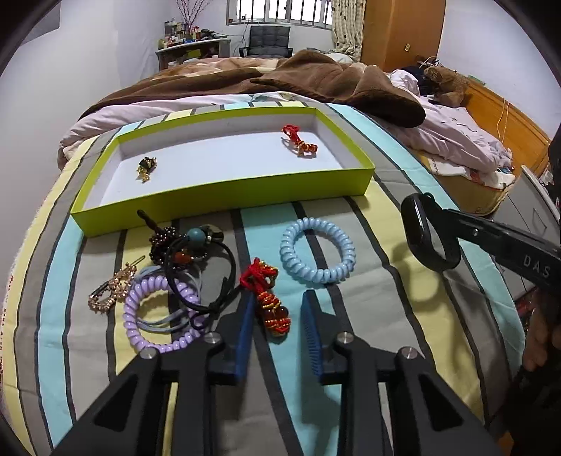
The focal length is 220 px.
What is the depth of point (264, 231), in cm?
16.2
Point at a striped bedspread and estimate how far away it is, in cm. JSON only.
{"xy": [297, 417], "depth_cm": 8.7}
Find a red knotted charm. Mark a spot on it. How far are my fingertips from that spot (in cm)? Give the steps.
Where the fingertips would meet: at (276, 297), depth ≈ 13.1 cm
Red knotted charm: at (259, 276), depth ≈ 11.8 cm
Forward = object depth − fingertip depth = 11.8 − 13.1 = -1.3 cm
Right of the fingertips ≈ -0.9 cm
Down from the fingertips ≈ -1.5 cm
Straight-line distance = √(forward² + right² + down²) = √((-1.3)² + (-0.9)² + (-1.5)²) = 2.2 cm
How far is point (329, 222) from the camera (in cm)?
16.5
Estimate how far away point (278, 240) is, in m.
0.158
